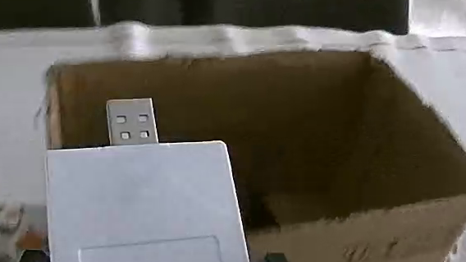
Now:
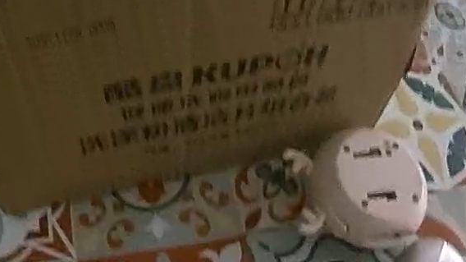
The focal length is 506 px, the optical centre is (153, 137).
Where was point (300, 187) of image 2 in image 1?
out of view
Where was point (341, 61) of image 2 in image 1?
out of view
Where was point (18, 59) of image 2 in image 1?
out of view
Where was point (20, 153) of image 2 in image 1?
out of view
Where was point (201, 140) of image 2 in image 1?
out of view
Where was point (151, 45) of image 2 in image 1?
out of view
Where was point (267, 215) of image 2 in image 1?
out of view
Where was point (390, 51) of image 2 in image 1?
out of view
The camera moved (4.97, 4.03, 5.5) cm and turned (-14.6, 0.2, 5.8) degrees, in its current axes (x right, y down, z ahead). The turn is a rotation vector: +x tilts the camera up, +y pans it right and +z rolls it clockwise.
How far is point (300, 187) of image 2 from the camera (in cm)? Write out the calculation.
Same point in image 1: out of view, so can't triangulate
Estimated depth: about 28.5 cm
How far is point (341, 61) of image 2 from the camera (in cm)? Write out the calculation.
Same point in image 1: out of view, so can't triangulate
Estimated depth: about 22.8 cm
